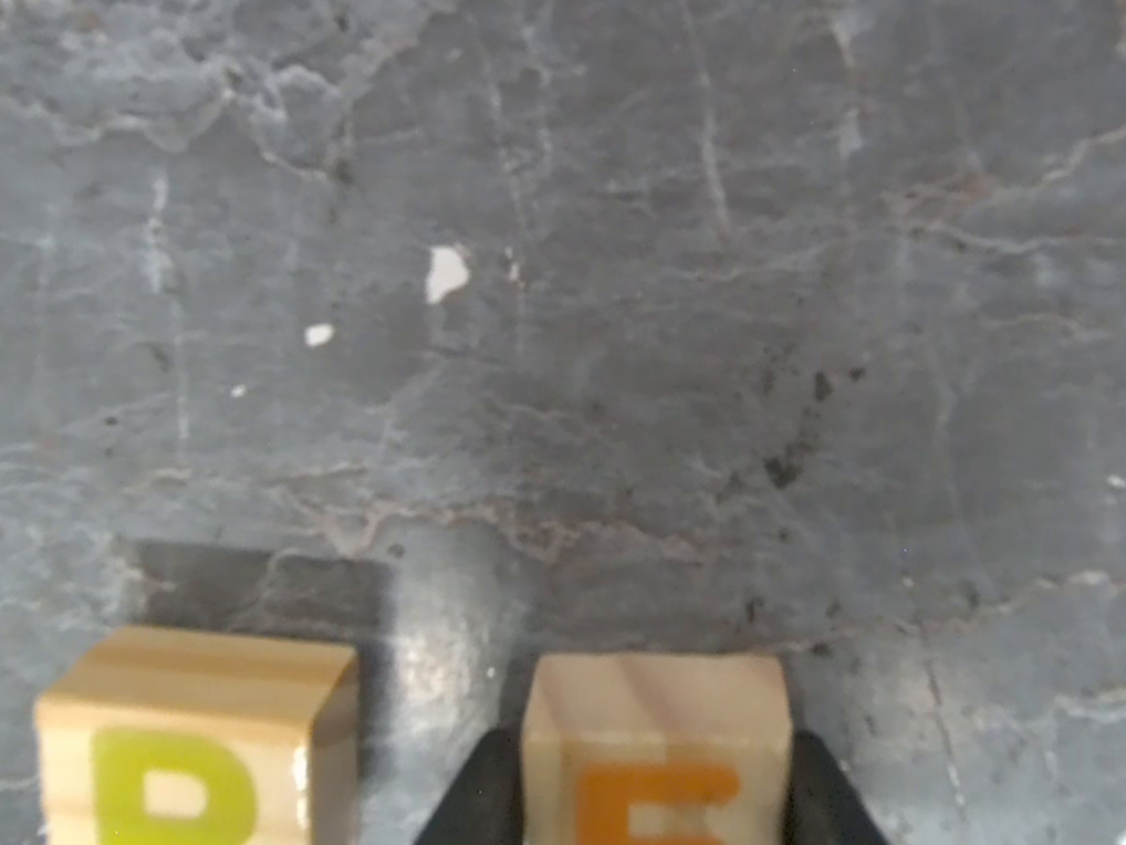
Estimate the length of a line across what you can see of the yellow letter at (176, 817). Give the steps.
Actual size ≈ 1.8 cm
Opposite edges: (98, 822), (256, 813)
Apparent size = √((256 − 98)² + (822 − 813)²) = 158 px
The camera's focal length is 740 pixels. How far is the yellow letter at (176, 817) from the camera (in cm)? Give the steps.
Distance = focal length × actual size ÷ apparent size = 740 × 1.8 ÷ 158 = 8.4 cm
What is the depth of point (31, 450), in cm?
8.9
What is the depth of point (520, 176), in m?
0.081
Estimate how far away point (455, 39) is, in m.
0.078
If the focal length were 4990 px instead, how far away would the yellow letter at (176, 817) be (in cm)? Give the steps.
Distance = focal length × actual size ÷ apparent size = 4990 × 1.8 ÷ 158 = 56.8 cm
